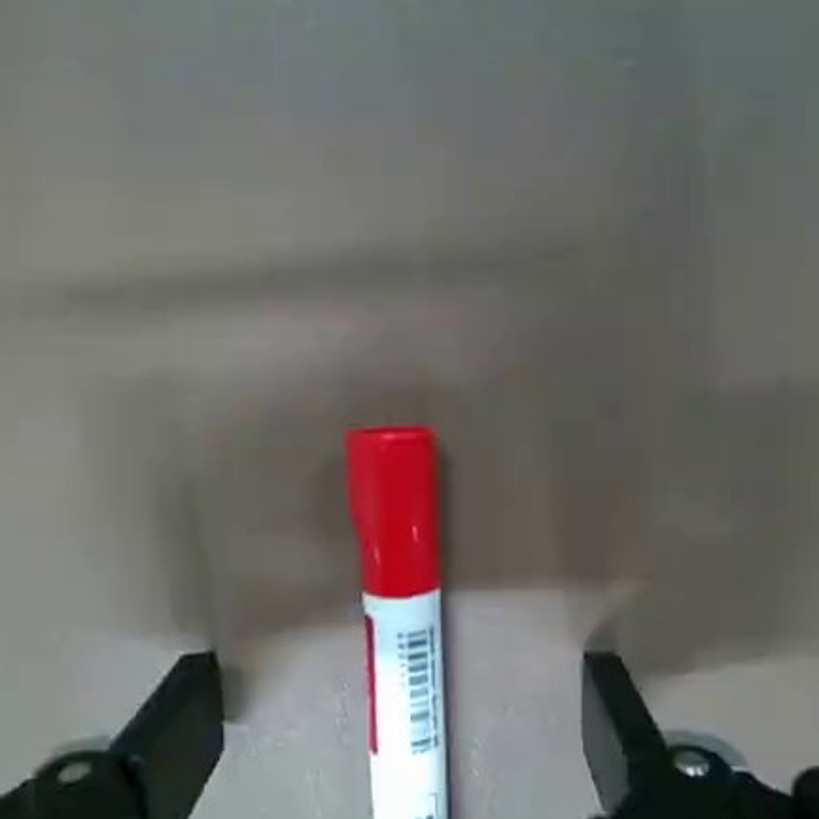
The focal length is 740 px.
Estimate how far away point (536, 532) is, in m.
0.144
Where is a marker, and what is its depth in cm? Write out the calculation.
Pixel: (394, 589)
Edges: (367, 651), (441, 648)
Apparent size = √((441 - 367)² + (651 - 648)²) = 74 px
Actual size ≈ 1.4 cm
Depth = focal length × actual size / apparent size = 740 × 1.4 / 74 = 14.0 cm
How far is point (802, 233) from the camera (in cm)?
13.6
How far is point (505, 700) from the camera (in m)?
0.147
